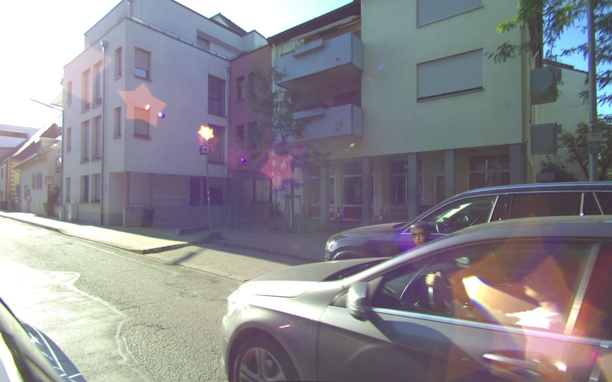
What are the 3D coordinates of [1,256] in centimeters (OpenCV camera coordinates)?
(-775, 167, 822)

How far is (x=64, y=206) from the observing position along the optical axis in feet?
68.2

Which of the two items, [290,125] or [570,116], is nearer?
[290,125]

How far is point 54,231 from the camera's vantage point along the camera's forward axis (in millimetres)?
15980

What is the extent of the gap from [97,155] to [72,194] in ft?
13.3

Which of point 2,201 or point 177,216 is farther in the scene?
point 2,201

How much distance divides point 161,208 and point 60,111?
36.8 ft

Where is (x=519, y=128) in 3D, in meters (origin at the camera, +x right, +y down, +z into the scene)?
(6.82, -1.86, 9.96)

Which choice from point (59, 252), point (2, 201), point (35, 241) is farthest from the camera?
point (2, 201)

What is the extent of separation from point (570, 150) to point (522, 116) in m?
17.8

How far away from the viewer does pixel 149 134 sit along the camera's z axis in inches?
646

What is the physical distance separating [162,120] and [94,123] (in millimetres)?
4575

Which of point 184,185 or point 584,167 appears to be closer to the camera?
point 184,185

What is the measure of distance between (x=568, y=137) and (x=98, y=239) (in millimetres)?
27021

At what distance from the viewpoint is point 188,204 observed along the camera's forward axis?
1987cm

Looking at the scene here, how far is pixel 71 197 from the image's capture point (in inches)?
786

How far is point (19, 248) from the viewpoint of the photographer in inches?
380

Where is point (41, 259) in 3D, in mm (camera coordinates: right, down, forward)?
(-6514, 1690, 7966)

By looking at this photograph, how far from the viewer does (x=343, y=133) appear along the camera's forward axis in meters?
12.5

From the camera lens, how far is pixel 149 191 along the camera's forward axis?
1643 centimetres

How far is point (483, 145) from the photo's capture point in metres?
10.6

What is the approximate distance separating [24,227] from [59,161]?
5950 millimetres

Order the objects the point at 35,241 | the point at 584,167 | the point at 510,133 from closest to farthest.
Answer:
the point at 510,133 < the point at 35,241 < the point at 584,167
